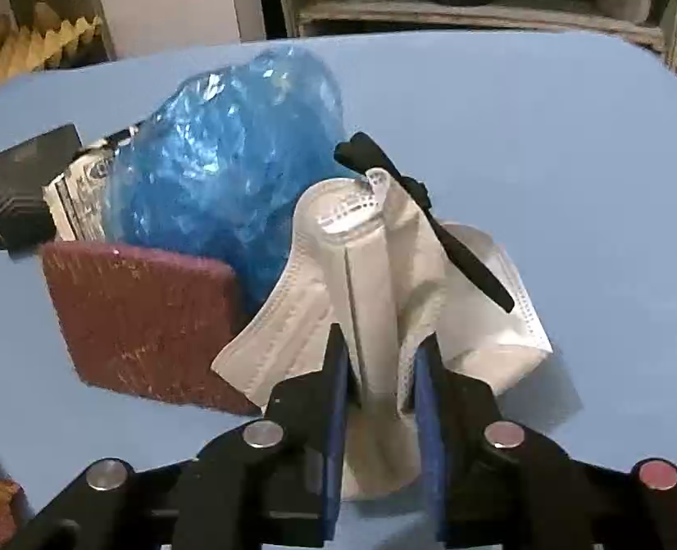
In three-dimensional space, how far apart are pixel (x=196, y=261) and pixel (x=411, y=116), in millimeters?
198 mm
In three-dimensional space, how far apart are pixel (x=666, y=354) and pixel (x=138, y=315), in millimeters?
202 mm
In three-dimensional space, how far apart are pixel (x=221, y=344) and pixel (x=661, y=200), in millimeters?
226 mm
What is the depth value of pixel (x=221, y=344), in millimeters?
166 mm
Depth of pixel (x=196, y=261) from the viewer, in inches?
6.2 in
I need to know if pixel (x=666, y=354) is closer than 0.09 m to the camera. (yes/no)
no
